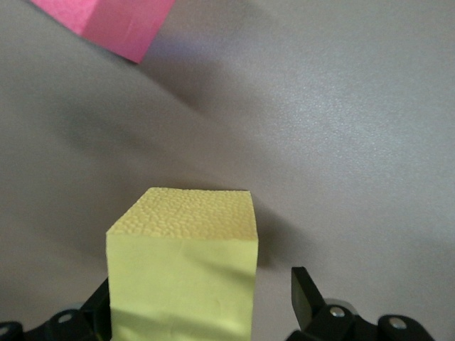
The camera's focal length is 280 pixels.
Please report the distance between the lens and the yellow block at (187, 270).
1. 31.0 cm
2. 10.4 cm
3. 18.0 cm
2

I need to center on the pink block at (116, 21). Shift left or right?
1. left
2. right
1

vertical offset, wrist-cam image, gripper line to the yellow block at (187, 270)
1. 2.9 cm down
2. 2.9 cm up
2

If I wanted my jaws lined up with the yellow block at (187, 270), how far would I slide sideways (centimetres)?
0.6 cm to the left

